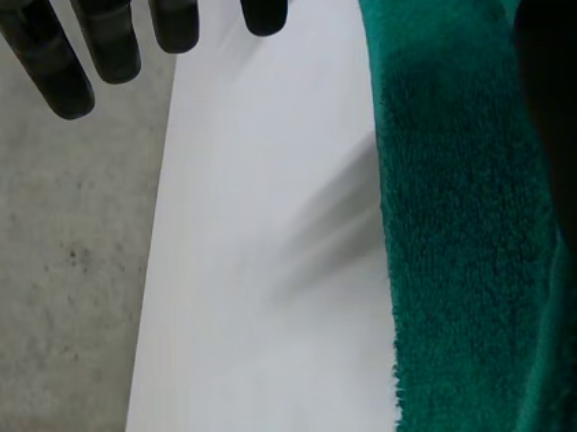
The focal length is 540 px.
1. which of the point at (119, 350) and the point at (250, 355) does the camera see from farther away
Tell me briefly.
Probably the point at (119, 350).
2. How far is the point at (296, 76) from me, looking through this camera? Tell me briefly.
35.2 centimetres, roughly.
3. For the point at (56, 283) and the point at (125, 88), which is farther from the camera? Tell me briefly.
The point at (125, 88) is farther.
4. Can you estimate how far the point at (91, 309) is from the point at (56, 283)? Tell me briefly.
Close to 4.2 centimetres.
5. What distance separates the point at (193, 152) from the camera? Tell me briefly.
52.5 centimetres or so.
